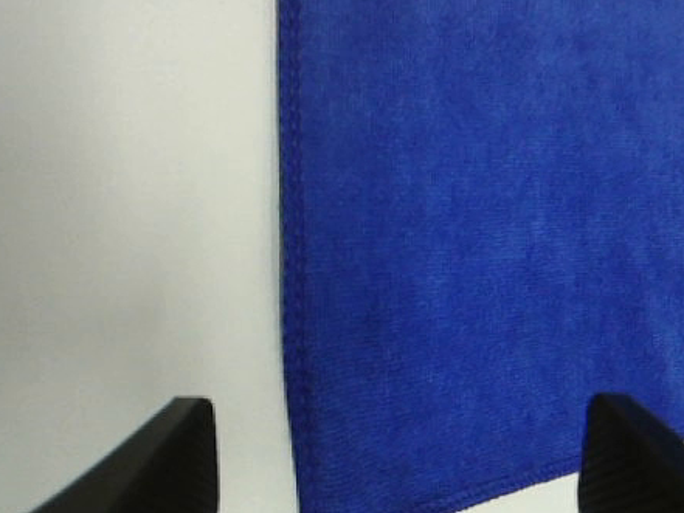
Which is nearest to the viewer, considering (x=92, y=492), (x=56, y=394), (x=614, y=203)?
(x=92, y=492)

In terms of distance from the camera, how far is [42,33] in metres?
0.147

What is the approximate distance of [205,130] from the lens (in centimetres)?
16.4

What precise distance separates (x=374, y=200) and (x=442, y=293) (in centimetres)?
3.2

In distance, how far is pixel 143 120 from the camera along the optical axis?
15.7 centimetres

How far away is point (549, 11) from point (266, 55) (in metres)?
0.093

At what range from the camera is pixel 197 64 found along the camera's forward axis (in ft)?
0.534

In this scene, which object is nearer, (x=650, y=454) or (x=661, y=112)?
(x=650, y=454)

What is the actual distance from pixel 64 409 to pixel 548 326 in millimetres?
132

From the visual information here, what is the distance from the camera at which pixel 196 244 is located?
163 millimetres

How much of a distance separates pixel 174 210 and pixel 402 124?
6.2 centimetres

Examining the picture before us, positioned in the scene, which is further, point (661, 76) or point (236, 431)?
point (661, 76)

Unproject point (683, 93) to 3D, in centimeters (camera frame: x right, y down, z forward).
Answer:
(11.6, -5.5, 25.3)

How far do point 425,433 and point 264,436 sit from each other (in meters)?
0.046

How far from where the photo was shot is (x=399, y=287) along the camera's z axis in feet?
0.624

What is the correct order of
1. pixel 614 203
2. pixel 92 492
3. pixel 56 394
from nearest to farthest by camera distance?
pixel 92 492 → pixel 56 394 → pixel 614 203

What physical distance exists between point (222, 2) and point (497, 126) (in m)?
0.081

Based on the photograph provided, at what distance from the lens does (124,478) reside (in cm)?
9.3

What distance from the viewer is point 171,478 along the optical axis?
3.90 inches

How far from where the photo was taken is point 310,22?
0.175 m

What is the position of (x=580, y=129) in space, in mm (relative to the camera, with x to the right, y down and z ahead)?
(72, -38, 226)

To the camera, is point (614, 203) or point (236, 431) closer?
point (236, 431)

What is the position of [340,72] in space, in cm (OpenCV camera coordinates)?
(0.0, -4.3, 18.0)
